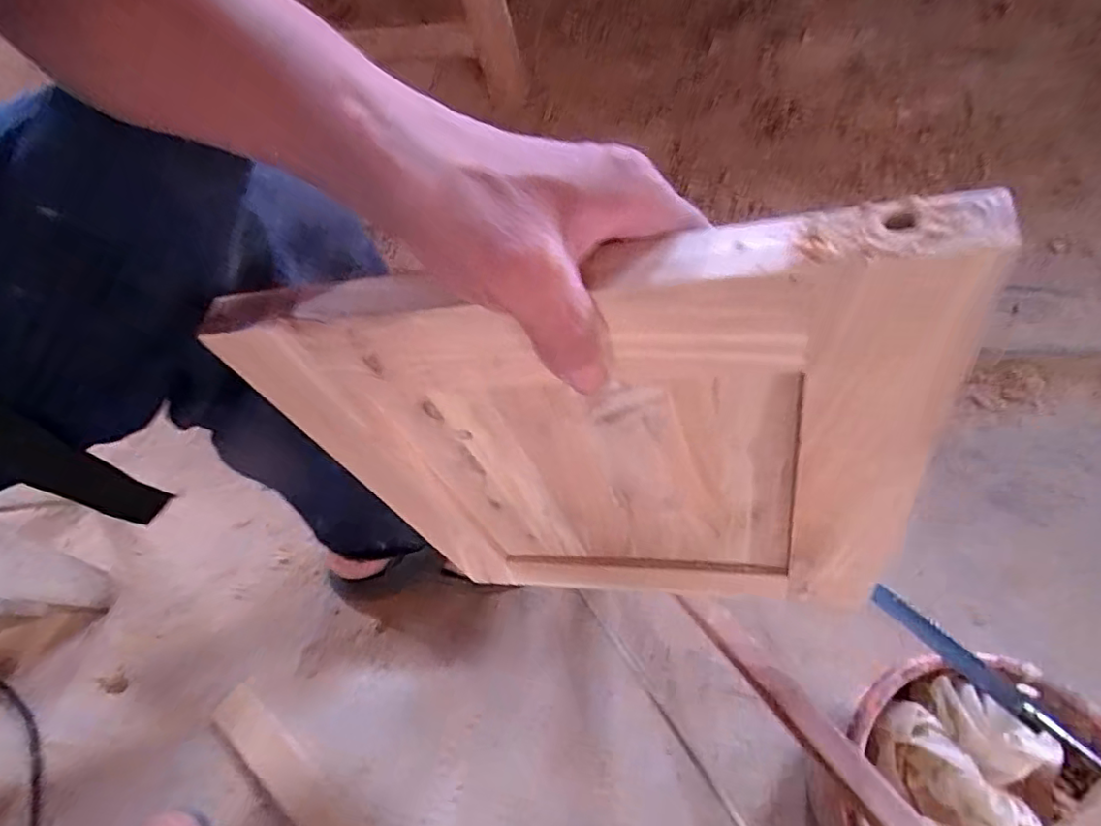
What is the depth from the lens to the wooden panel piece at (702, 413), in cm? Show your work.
Edges: (204, 347), (1019, 227)
Actual size across the line of sight ≈ 50.4 cm
Apparent size = √((1019 - 204)² + (347 - 227)²) = 824 px
Focal length ≈ 570 px
Depth = focal length × actual size / apparent size = 570 × 50.4 / 824 = 34.9 cm
